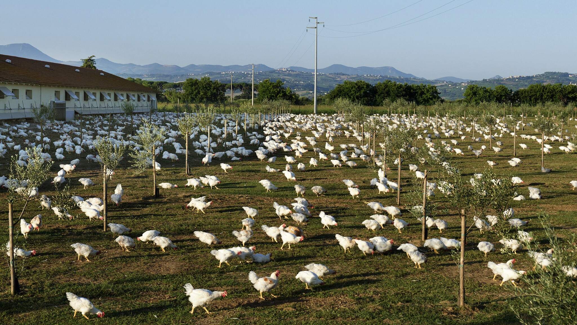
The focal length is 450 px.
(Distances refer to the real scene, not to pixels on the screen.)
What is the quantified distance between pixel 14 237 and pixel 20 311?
17.6ft

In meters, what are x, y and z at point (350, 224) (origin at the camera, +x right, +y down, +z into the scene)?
(2.28, 2.28, 16.59)

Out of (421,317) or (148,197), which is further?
(148,197)

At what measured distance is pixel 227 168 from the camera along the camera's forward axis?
2706 centimetres

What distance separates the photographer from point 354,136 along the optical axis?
157ft

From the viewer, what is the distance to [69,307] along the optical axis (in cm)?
958

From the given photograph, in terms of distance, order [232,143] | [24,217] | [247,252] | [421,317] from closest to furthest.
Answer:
1. [421,317]
2. [247,252]
3. [24,217]
4. [232,143]

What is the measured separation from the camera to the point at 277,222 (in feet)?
54.3

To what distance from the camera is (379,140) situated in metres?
48.9

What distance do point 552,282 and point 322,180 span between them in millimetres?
19236

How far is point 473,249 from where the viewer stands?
45.8 ft

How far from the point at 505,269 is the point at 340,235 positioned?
496 centimetres

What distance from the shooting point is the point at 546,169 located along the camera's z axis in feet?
90.7

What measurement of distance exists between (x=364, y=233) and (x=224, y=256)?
5627mm

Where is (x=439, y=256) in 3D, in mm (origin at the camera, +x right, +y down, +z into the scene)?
(4453, 2768, 13258)

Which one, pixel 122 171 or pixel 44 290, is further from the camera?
pixel 122 171

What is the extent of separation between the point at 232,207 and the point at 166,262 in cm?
649

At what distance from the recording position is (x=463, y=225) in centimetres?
1001

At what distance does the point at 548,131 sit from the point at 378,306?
27.7 m

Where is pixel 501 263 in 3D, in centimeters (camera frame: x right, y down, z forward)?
(576, 272, 1219)

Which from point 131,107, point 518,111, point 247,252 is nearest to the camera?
point 247,252

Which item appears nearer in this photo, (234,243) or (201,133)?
(234,243)

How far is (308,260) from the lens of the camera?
12789 millimetres
